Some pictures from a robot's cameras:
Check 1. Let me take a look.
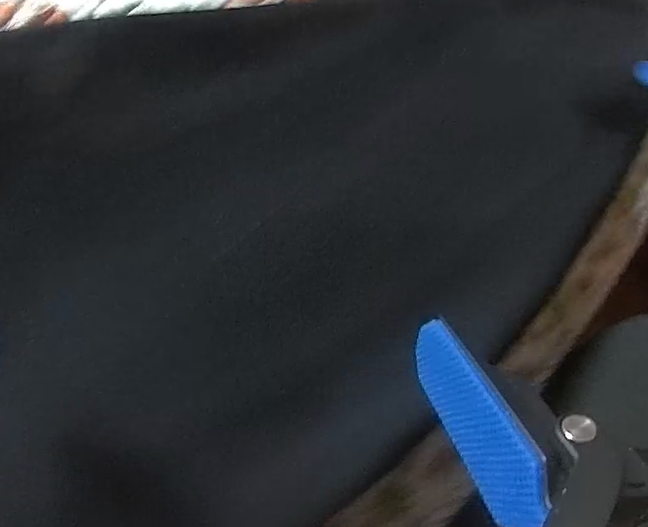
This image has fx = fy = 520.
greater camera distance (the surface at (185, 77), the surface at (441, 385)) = surface at (185, 77)
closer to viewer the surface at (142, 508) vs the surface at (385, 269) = surface at (142, 508)
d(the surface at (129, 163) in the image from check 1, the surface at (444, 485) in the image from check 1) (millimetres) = 148
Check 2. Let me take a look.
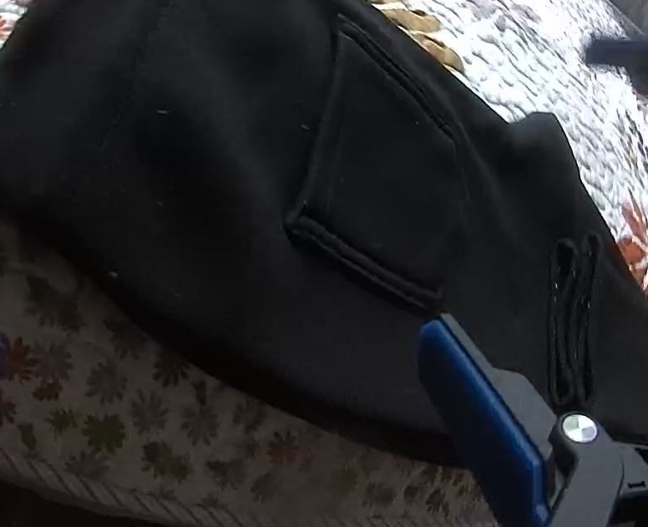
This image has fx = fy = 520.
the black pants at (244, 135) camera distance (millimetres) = 140
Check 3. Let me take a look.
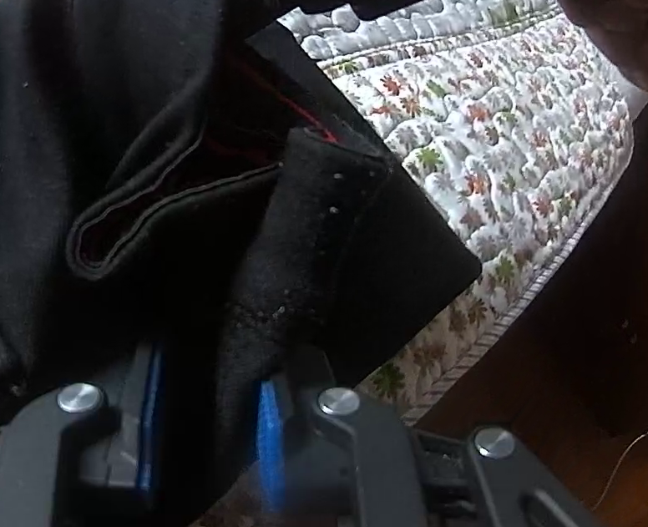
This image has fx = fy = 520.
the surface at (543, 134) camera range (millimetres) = 334
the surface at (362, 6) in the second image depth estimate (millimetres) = 193
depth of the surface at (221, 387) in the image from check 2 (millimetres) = 158
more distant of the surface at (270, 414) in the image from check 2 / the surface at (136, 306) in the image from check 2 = surface at (270, 414) in the image from check 2
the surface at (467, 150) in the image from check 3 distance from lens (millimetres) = 279
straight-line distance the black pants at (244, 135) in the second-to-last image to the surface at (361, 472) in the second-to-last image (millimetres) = 135
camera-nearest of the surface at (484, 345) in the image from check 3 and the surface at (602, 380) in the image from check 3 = surface at (484, 345) in the image from check 3
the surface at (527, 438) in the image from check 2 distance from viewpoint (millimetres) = 78
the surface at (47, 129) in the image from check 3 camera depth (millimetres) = 92
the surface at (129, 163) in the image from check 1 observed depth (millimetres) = 157
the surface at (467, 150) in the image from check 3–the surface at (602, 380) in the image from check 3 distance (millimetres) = 832
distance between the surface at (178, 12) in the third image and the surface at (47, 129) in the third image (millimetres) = 40
